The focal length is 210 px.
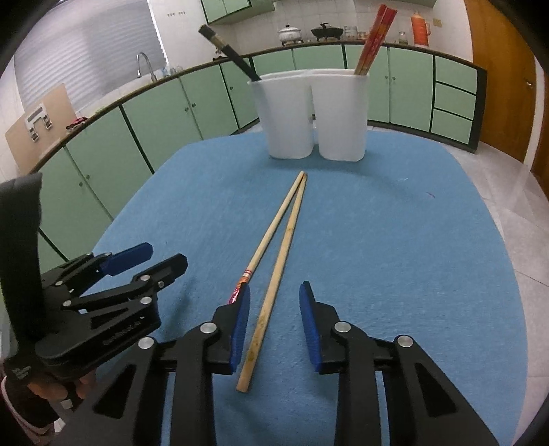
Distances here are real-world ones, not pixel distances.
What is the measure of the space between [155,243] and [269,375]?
19.8 centimetres

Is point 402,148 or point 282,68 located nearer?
point 402,148

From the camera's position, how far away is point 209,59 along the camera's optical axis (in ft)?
5.315

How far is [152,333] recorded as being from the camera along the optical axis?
0.146 m

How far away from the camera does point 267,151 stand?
325 millimetres

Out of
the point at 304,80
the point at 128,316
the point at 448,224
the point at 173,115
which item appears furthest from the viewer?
the point at 173,115

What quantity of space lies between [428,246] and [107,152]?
1.455 metres

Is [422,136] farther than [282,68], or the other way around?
[282,68]

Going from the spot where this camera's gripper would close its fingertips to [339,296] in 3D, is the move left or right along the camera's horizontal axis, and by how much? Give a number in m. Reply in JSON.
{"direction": "right", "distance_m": 0.047}

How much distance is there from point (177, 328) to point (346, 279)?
0.143 meters

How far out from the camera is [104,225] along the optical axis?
1023 millimetres

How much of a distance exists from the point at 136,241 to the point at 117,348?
203mm

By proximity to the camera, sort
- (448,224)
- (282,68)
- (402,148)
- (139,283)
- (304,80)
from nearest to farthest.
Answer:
(139,283)
(448,224)
(304,80)
(402,148)
(282,68)

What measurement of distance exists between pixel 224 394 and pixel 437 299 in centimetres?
17.0

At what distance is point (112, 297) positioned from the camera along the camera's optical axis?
9.8 centimetres

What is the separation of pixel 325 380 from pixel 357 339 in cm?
6.4

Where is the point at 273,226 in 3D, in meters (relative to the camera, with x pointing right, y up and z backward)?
(-0.002, 0.007, -0.201)

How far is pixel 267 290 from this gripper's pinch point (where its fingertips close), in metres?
0.029

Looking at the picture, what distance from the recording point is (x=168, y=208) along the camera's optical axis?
0.272 meters

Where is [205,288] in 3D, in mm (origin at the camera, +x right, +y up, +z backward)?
(-61, -48, -172)

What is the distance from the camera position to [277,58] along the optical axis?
4.673 ft

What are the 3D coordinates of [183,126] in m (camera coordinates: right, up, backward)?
(-0.665, 0.777, -1.283)

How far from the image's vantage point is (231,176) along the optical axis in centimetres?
29.3

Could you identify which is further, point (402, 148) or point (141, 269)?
point (402, 148)

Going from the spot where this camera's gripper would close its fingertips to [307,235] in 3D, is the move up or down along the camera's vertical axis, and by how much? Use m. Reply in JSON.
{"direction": "up", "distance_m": 0.034}

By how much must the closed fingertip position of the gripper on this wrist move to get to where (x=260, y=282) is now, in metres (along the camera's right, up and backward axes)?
(-0.012, -0.003, -0.037)

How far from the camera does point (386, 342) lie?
0.070 metres
